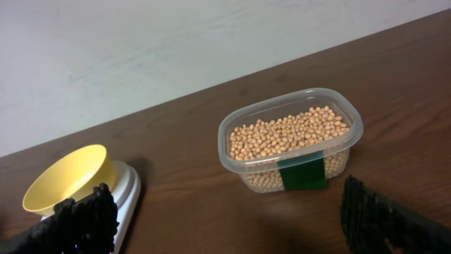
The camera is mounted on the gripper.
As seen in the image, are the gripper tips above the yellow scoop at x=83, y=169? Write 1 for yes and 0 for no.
0

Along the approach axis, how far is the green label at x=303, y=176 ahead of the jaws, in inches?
roughly 5.3 in

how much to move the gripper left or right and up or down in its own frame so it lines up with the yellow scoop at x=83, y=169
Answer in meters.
0.228 m left, 0.146 m down

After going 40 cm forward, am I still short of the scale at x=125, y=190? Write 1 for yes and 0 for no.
0

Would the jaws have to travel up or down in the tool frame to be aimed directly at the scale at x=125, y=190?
down

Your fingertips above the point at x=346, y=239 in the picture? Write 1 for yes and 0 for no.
1

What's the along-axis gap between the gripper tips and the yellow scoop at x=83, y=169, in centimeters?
roughly 23.1 cm

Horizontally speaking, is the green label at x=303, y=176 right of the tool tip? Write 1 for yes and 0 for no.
1

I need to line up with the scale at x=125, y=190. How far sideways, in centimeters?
14.4 cm left

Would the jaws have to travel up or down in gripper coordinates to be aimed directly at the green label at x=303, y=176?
down

